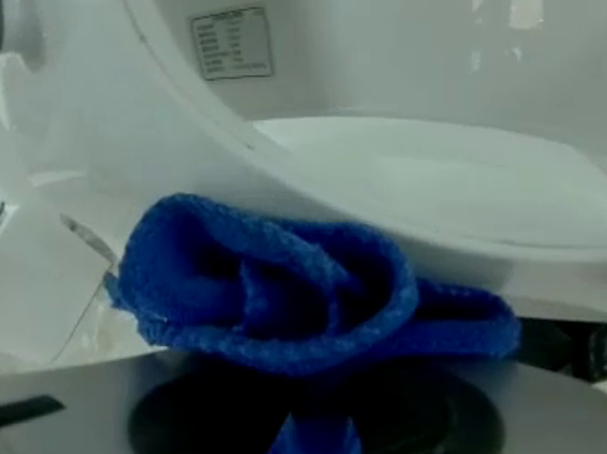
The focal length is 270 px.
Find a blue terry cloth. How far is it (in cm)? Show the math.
Position in the image: (284, 296)
Edge pixels: (302, 374), (329, 222)
Span in pixels = √((329 − 302)² + (374 − 222)²) = 154 px
Real span ≈ 5.3 cm
Distance from the camera = focal length × real span ÷ span in pixels = 270 × 5.3 ÷ 154 = 9.3 cm
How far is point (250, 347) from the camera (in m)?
0.08
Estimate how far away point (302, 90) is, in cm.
13.7
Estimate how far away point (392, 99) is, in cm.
12.8
